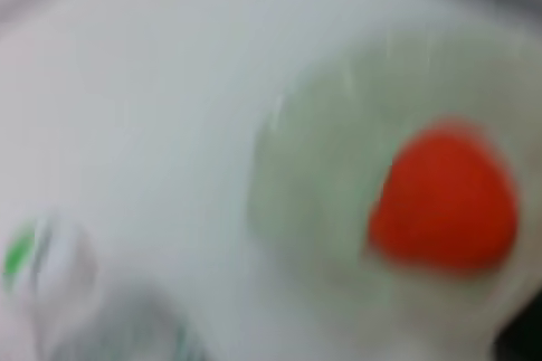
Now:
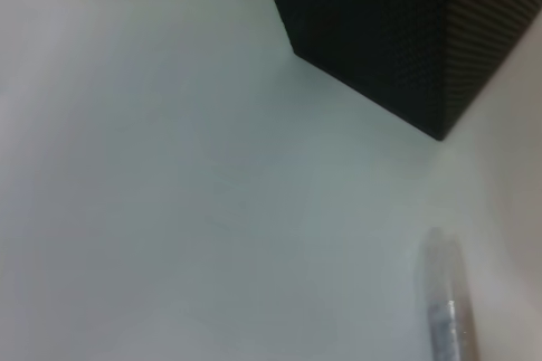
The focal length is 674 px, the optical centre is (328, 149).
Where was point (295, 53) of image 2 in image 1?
out of view
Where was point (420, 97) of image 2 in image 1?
out of view
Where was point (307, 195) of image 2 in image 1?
out of view
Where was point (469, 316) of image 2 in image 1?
out of view
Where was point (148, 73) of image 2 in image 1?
out of view
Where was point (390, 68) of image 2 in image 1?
out of view
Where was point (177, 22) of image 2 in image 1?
out of view
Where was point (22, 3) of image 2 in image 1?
[271, 360]
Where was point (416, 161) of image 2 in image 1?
out of view
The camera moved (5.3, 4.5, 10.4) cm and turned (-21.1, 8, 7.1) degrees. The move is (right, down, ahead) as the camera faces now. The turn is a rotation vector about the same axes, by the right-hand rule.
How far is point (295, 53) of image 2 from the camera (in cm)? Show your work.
In image 1: out of view, so can't triangulate
Depth by eye ≈ 27.2 cm
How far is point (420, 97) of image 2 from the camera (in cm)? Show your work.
In image 1: out of view, so can't triangulate
Depth by eye ≈ 22.6 cm
